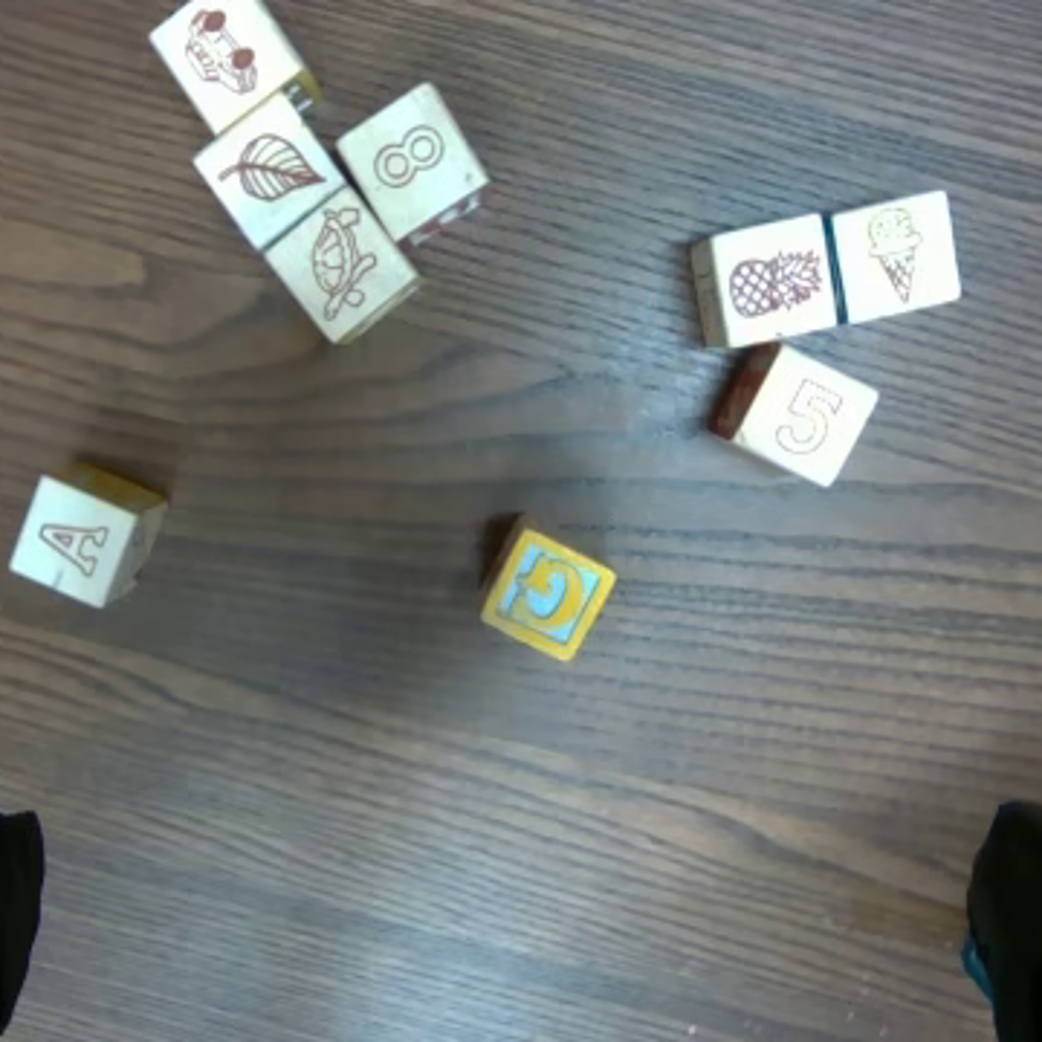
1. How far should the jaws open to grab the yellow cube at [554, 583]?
3.1 cm
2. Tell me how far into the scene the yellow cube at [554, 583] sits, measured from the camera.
26.5 cm
